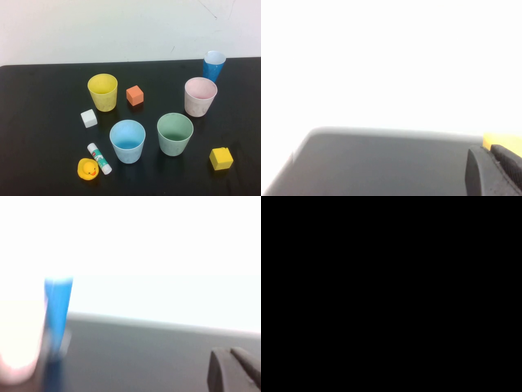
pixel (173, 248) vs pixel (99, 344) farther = Pixel (173, 248)
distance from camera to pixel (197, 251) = 54.9 cm
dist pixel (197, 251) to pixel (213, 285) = 9.3 cm
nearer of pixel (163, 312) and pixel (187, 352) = Pixel (187, 352)
